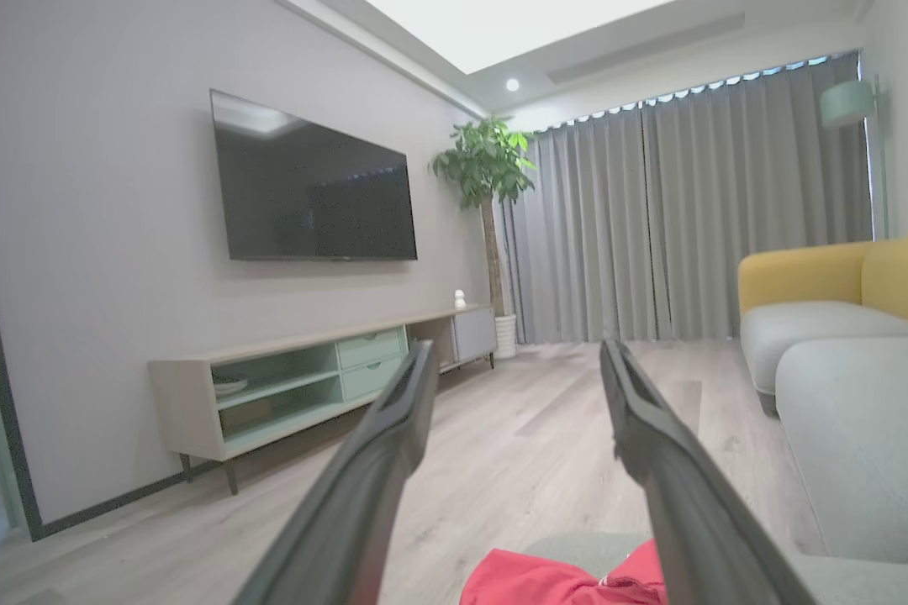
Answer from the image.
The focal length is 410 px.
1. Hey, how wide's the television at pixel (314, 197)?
73 cm
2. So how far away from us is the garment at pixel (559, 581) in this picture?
34 cm
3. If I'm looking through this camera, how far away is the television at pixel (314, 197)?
211 cm
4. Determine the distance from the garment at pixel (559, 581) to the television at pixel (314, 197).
225 cm
